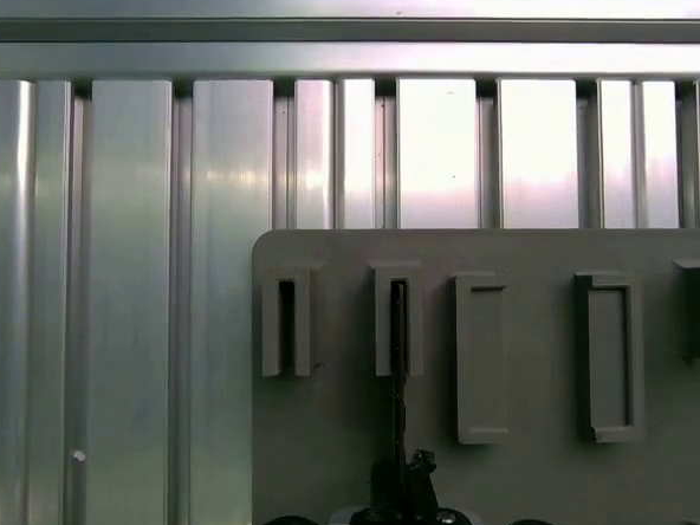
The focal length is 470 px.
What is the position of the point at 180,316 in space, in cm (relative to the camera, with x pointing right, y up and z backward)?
(-6.4, -2.0, -17.7)

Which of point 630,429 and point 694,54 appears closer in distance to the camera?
point 630,429

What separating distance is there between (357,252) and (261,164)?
50 mm

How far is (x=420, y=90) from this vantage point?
182 mm

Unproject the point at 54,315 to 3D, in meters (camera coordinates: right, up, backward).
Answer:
(-0.112, -0.020, -0.178)

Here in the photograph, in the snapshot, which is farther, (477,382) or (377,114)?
(377,114)

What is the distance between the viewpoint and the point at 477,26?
7.15 inches

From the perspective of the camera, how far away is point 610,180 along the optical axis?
18.1 cm

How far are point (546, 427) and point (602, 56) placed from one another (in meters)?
0.14

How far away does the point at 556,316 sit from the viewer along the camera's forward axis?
0.17m

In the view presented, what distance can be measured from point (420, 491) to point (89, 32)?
201mm

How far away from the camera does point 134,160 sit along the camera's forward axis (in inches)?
7.09

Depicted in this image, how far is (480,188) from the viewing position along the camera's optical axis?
18.2cm

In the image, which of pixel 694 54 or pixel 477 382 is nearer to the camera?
pixel 477 382

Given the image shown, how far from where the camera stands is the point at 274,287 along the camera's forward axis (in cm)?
14.9

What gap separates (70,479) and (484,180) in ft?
0.65

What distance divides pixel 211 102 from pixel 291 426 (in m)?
0.13

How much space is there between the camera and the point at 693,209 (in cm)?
18.2

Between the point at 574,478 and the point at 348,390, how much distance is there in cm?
8.7

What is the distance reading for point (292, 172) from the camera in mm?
182

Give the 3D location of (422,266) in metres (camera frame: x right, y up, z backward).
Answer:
(0.027, -0.002, -0.172)
